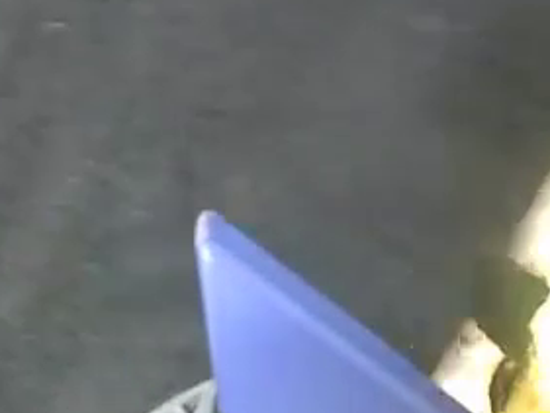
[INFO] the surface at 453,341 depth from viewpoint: 20 cm.
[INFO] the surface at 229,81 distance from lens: 18 cm.
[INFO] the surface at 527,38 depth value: 17 cm.
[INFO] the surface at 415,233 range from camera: 19 cm.
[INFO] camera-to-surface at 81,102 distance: 18 cm.
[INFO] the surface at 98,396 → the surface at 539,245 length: 10 cm.
